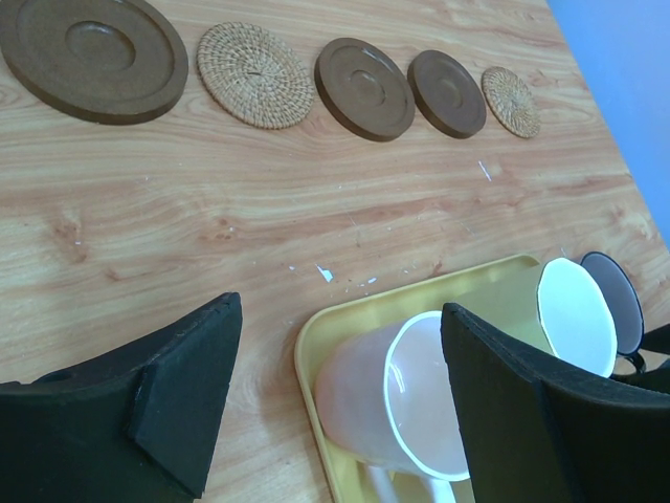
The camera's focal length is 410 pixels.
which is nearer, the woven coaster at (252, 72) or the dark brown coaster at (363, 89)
The woven coaster
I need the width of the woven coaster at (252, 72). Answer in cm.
About 9.9 cm
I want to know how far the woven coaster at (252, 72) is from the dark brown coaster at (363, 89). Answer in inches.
About 4.4 in
